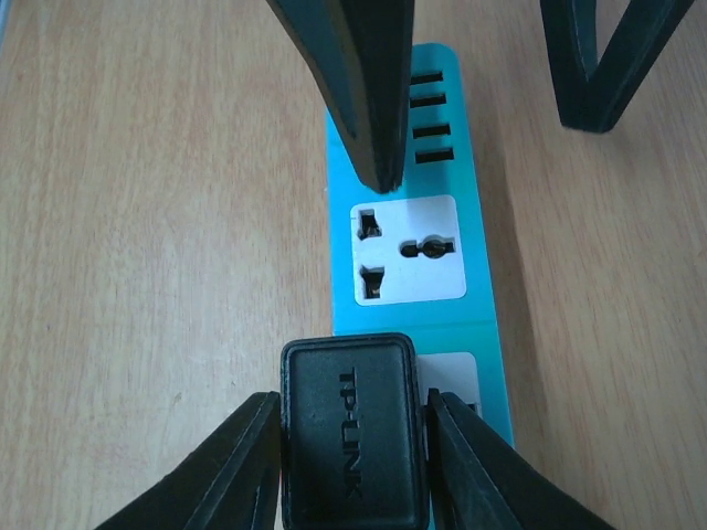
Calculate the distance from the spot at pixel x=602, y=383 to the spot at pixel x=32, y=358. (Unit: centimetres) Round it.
22 cm
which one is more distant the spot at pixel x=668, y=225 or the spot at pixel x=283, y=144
The spot at pixel x=283, y=144
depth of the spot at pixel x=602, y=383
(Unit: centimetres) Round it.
14 cm
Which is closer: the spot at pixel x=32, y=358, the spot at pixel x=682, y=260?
The spot at pixel x=682, y=260
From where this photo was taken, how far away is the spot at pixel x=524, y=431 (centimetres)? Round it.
14 cm
